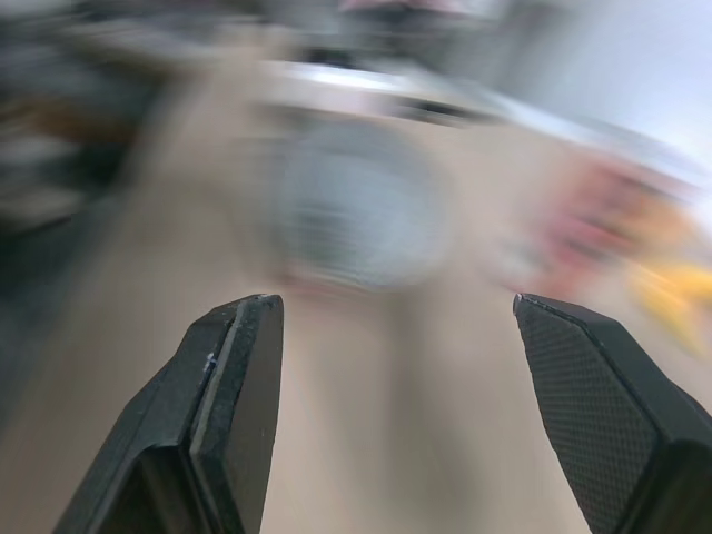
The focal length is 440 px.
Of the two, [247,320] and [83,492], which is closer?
[83,492]

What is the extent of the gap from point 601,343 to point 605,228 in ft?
0.92

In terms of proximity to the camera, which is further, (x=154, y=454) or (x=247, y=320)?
(x=247, y=320)

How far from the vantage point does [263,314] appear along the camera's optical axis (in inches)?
3.22

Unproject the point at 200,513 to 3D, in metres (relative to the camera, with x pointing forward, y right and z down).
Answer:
(0.060, -0.021, 0.033)

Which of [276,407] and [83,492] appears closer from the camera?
[83,492]

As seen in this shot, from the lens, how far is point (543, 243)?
339 millimetres

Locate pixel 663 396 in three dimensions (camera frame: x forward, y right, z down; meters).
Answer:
(0.062, 0.043, 0.018)

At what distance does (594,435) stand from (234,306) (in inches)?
2.57

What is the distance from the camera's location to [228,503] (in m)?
0.06

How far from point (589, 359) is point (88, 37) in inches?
39.86

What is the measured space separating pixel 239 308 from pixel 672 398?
0.07 meters

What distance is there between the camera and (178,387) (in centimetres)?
6.3

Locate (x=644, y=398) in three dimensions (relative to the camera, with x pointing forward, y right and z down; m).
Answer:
(0.062, 0.040, 0.018)

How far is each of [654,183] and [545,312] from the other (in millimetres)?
263

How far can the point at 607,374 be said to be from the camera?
2.65 inches

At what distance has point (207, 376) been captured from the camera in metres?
0.07

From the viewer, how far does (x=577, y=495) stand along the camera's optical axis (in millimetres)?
75

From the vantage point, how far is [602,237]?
32.0 centimetres

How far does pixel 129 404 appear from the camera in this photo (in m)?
0.06
